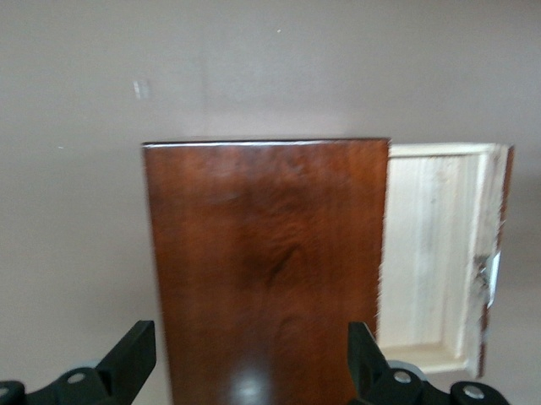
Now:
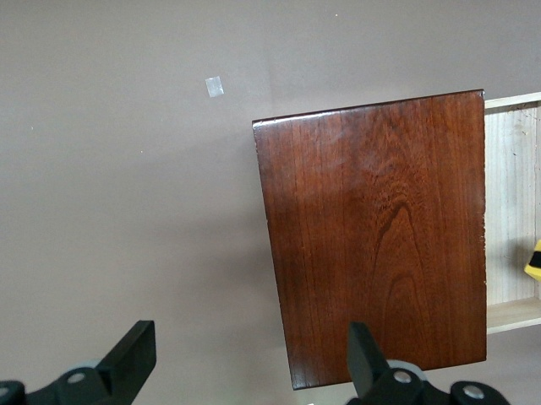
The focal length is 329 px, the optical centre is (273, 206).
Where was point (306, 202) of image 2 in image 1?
[195, 233]
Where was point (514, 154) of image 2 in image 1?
[433, 201]
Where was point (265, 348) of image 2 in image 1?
hidden
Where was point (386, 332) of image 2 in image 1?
[272, 370]
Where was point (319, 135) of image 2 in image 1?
[212, 166]
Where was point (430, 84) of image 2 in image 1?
[369, 115]
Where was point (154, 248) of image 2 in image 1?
[68, 248]
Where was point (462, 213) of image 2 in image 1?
[359, 261]
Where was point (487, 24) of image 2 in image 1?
[432, 61]
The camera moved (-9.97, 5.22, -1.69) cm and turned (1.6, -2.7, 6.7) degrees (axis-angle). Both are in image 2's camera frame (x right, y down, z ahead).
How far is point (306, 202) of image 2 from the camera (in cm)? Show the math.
Same point in image 1: (195, 233)
Lens distortion: small
Without the rotation = (195, 233) rotated by (-1.6, 2.7, -6.7) degrees = (215, 250)
Disparity in x = 215 − 306 = -91 px
Pixels from centre = 215 − 273 = -58 px
Depth = (focal length × move right − pixels from centre × move ahead) ÷ disparity = (329 × (-9.97) − (-58) × (-1.69)) ÷ (-91) = (-3280.13 − 98.02) ÷ (-91) = -3378.15 ÷ (-91) = 37.1 cm
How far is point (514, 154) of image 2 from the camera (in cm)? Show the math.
Same point in image 1: (433, 201)
Lens distortion: small
Without the rotation = (433, 201) rotated by (-1.6, 2.7, -6.7) degrees = (451, 190)
Disparity in x = 451 − 514 = -63 px
Pixels from centre = 451 − 273 = 178 px
Depth = (focal length × move right − pixels from centre × move ahead) ÷ disparity = (329 × (-9.97) − 178 × (-1.69)) ÷ (-63) = (-3280.13 − (-300.82)) ÷ (-63) = -2979.31 ÷ (-63) = 47.3 cm
